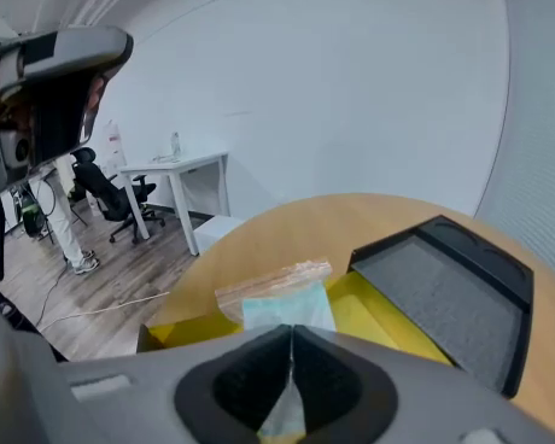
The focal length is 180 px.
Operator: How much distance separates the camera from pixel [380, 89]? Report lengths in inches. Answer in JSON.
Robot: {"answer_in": 36.5}
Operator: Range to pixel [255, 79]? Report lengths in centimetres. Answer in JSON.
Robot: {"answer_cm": 120.4}
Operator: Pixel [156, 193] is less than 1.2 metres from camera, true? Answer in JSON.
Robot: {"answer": false}
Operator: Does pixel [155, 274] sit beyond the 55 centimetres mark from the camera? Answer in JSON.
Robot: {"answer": true}
